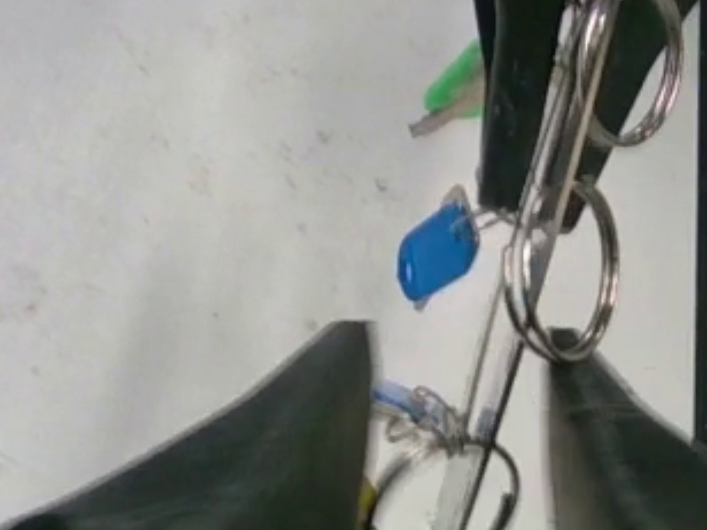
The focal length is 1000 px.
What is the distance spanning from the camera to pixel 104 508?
0.275 ft

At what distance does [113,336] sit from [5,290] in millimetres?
41

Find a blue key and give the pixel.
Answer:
(437,255)

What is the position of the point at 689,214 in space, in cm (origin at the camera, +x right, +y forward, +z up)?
(18.3, 52.1, 2.7)

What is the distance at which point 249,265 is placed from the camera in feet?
1.365

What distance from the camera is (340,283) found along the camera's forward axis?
0.428m

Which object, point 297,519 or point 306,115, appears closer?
point 297,519

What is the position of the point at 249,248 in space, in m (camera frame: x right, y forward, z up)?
(-0.041, 0.419, 0.007)

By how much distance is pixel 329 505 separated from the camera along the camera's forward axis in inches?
4.14

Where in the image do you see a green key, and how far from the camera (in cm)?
[453,83], 48.8 cm

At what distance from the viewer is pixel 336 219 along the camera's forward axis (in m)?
0.439

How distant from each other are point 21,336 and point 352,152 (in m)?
0.163

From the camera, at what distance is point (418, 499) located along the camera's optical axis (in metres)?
0.397

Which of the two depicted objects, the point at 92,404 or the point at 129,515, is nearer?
the point at 129,515

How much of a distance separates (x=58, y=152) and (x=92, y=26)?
2.51 inches

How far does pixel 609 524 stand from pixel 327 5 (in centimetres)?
43.6

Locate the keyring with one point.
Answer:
[568,271]

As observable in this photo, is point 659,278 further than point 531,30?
Yes

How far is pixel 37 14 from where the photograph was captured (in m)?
0.428

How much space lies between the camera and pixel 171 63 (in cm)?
44.2
